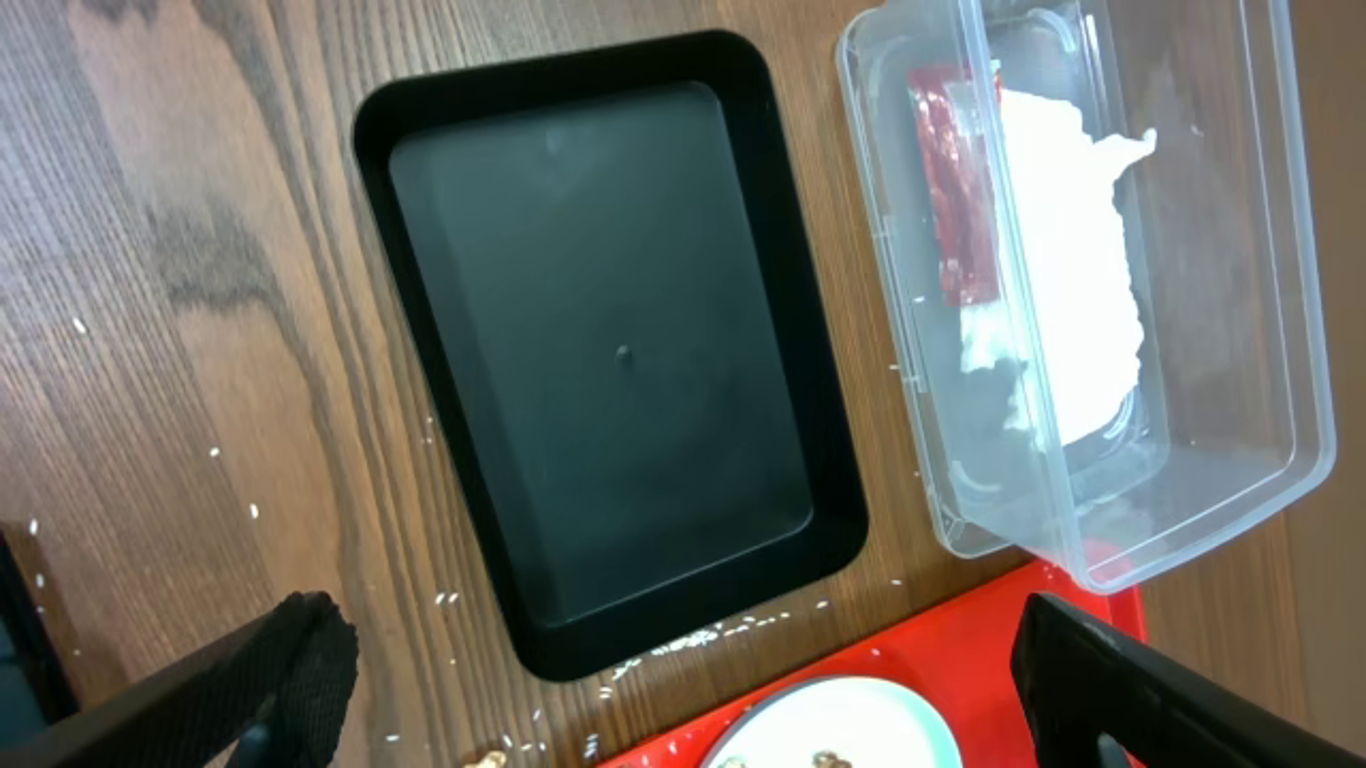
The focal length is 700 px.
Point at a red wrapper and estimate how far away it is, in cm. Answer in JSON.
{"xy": [935, 124], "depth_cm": 38.6}
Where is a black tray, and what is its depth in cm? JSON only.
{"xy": [577, 173], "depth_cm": 34.1}
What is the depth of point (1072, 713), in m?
0.082
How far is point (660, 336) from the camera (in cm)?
36.0
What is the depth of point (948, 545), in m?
0.422
